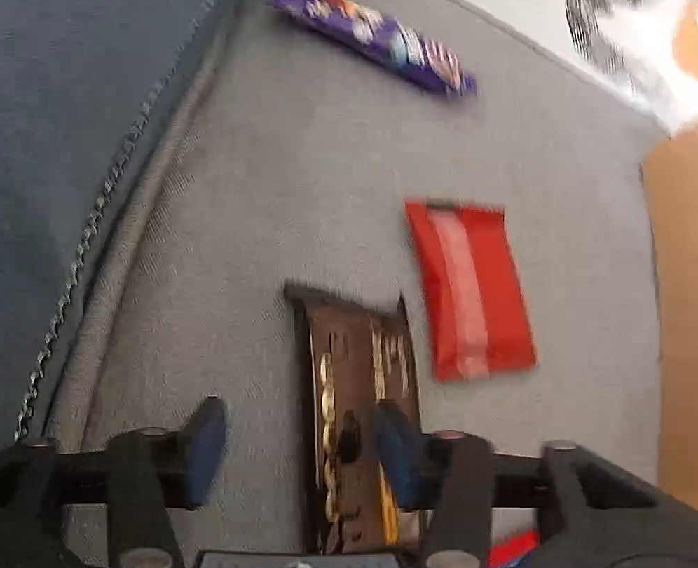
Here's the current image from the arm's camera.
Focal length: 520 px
Along the optical axis, pixel 635,195 is offset behind pixel 48,505 by 243mm.
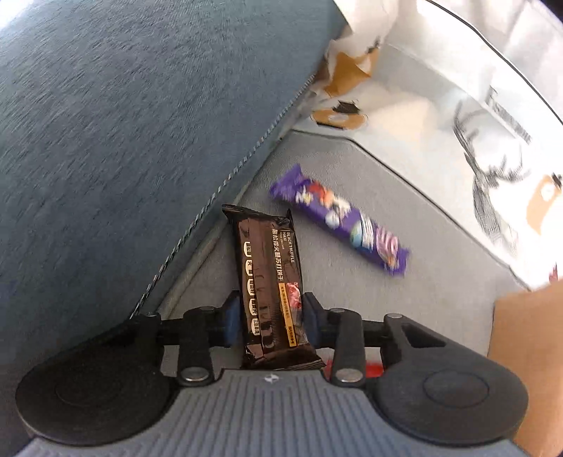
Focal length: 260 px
Along the optical axis, pixel 254,174 is offset behind pixel 138,351 by 145mm.
